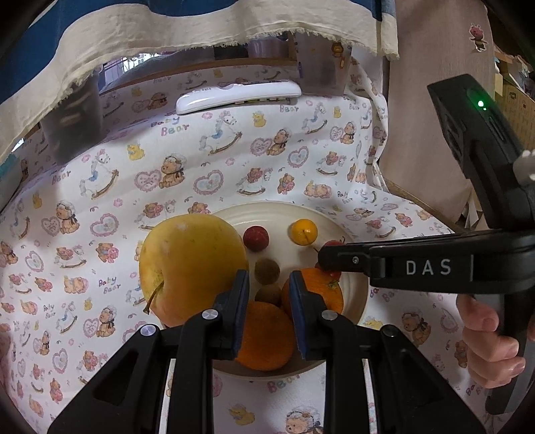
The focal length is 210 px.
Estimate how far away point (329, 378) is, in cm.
4.8
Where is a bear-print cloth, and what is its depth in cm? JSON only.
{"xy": [274, 141], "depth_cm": 23.3}
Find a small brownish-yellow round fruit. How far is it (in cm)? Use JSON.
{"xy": [303, 231], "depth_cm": 21.1}
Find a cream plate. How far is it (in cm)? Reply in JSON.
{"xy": [276, 216], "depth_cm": 24.3}
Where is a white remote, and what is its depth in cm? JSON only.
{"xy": [203, 98], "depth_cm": 17.1}
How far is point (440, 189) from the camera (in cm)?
25.5
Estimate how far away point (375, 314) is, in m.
0.155
